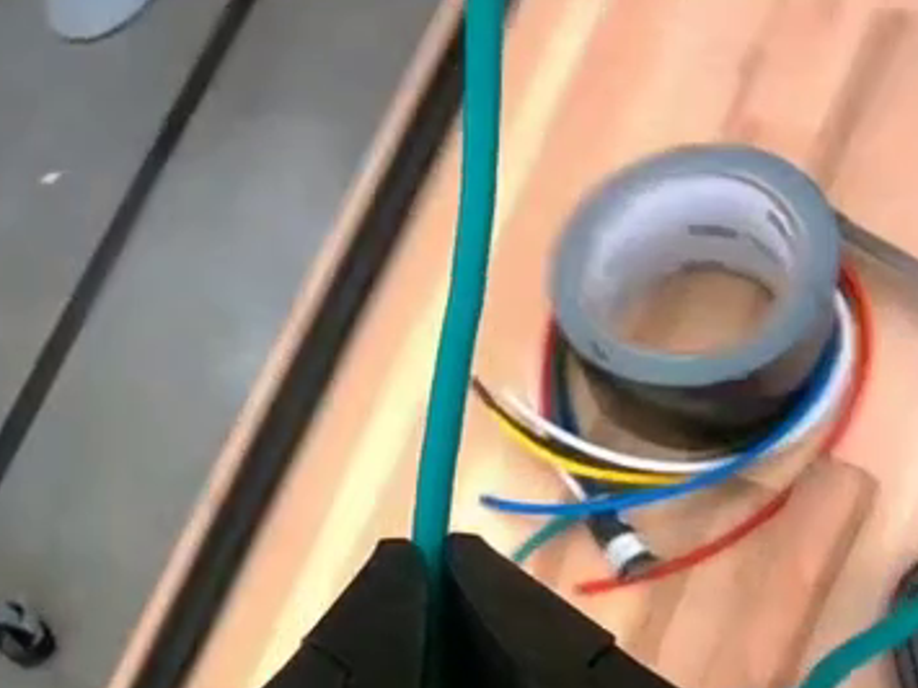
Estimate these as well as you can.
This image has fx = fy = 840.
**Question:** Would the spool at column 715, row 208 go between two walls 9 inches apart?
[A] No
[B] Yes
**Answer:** [B] Yes

